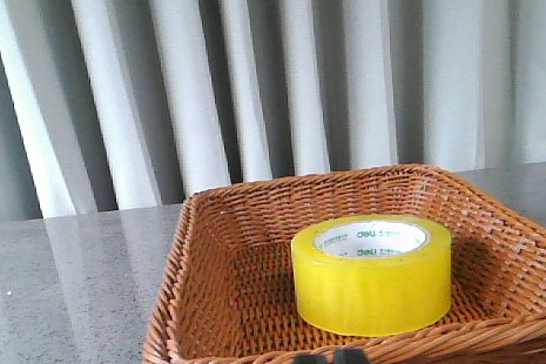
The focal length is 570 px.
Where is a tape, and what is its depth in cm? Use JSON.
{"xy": [371, 275], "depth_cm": 34.8}
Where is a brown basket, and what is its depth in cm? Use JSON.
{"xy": [533, 298], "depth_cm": 34.9}
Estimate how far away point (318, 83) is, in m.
0.720
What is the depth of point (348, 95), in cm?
74.1
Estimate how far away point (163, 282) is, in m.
0.335
